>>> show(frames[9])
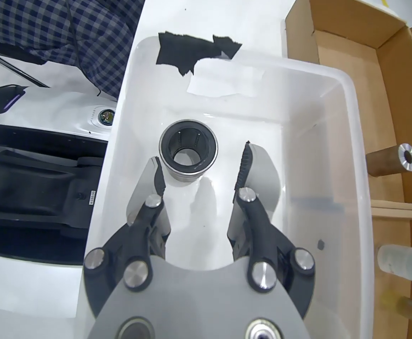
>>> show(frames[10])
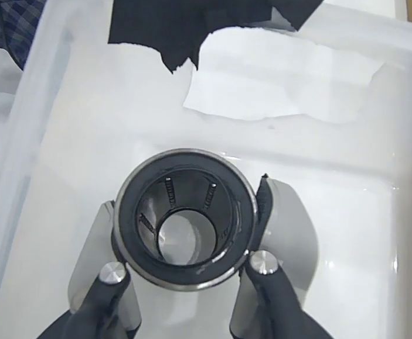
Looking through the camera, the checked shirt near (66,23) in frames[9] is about 12.1 in away.
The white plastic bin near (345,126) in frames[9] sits 5.7 in from the camera.
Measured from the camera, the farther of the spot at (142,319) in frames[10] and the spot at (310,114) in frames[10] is the spot at (310,114) in frames[10].
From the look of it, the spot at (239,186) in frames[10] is 4.4 in from the camera.
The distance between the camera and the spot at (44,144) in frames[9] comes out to 18.4 in.
